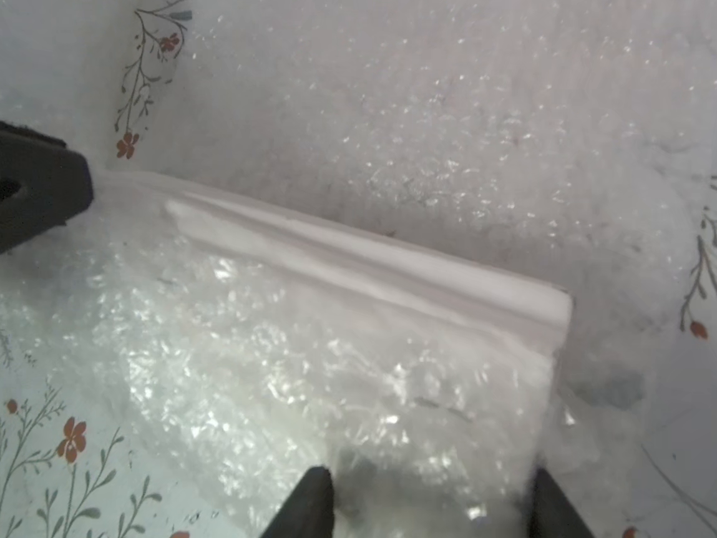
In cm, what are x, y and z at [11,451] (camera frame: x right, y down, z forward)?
(-17.8, 8.9, 25.6)

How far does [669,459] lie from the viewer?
13.2cm

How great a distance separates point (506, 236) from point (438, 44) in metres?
0.112

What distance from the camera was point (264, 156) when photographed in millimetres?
247

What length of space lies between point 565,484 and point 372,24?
238 mm

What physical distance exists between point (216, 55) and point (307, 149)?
11.0 centimetres

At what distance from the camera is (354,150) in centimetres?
22.2

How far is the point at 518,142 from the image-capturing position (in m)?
0.185

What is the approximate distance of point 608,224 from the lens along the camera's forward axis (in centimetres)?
16.0

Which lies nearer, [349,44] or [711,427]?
[711,427]

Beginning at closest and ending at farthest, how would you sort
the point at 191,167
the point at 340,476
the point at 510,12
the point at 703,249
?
the point at 340,476, the point at 703,249, the point at 510,12, the point at 191,167

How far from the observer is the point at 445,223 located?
0.189 meters

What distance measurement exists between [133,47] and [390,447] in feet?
1.118

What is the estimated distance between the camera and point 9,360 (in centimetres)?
27.8

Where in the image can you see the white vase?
[369, 271]

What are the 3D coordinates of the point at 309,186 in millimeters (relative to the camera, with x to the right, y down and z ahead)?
(-24, -41, 227)

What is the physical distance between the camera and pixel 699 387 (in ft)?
0.436

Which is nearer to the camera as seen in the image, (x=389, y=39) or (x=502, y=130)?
(x=502, y=130)
